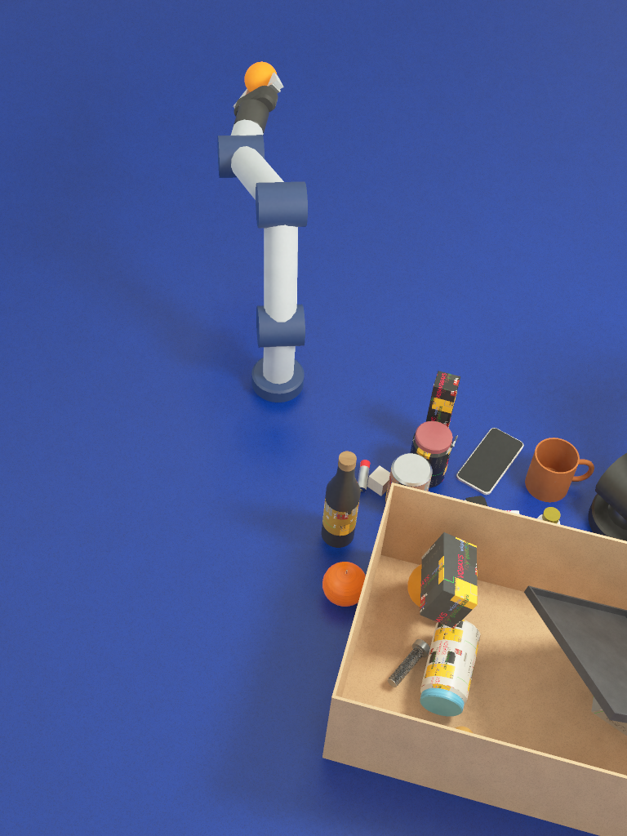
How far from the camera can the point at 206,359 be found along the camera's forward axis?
2.387m

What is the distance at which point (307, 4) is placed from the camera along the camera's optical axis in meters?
3.205

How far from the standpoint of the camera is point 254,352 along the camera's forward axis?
7.894ft

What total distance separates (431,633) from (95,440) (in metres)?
0.735

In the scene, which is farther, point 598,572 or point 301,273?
point 301,273

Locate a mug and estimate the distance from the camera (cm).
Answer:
[558, 461], 223.7 cm

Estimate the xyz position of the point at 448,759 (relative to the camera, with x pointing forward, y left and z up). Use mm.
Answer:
(1759, -202, -511)

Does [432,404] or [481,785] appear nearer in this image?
[481,785]

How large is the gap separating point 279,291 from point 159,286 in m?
0.447

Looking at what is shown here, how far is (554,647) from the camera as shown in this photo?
2.019m

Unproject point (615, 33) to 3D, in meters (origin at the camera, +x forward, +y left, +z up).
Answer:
(3.200, -0.823, 1.046)

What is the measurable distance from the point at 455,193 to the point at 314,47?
0.647 meters

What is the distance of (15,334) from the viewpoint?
2.400 metres

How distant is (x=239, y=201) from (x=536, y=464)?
3.205 feet

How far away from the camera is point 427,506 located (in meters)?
1.967

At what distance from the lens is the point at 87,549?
6.864 ft

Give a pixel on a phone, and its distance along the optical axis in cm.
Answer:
(490, 461), 225.5 cm

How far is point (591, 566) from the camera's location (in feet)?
6.472
